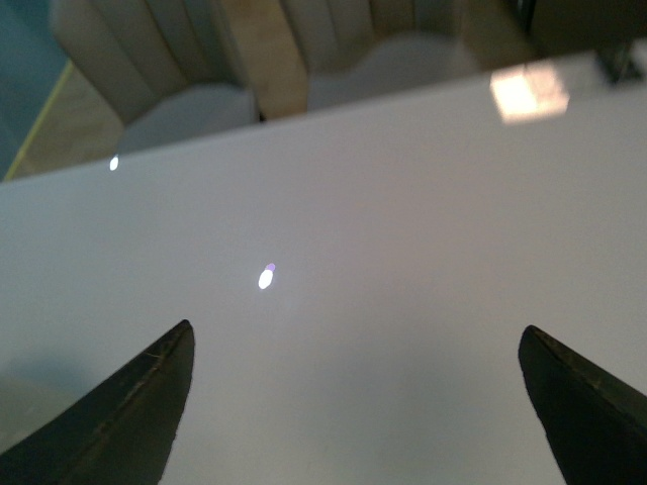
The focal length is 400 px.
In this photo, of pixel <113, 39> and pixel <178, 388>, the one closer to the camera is pixel <178, 388>.
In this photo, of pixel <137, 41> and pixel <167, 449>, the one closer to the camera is pixel <167, 449>.
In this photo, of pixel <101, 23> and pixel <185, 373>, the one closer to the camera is pixel <185, 373>.
